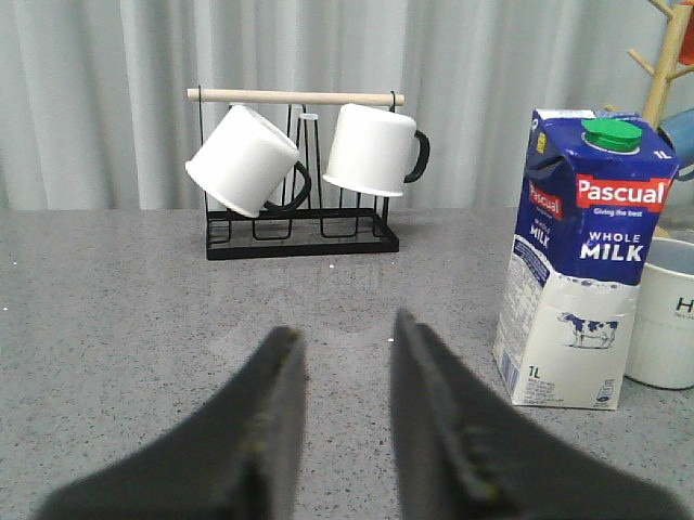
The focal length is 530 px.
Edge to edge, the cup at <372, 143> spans 8.7 cm.
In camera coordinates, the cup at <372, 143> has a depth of 55.8 cm.
